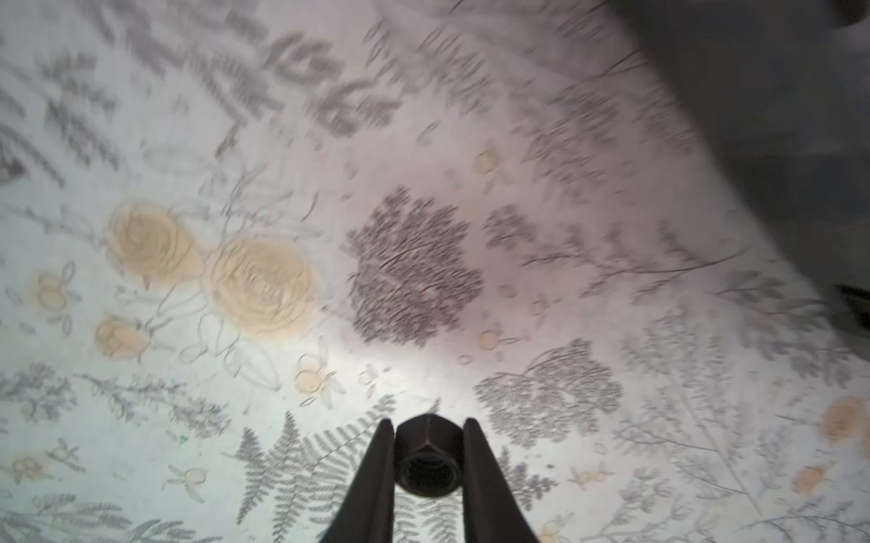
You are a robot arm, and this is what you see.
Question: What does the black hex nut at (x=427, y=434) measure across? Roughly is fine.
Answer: 2 cm

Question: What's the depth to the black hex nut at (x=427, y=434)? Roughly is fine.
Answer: 8 cm

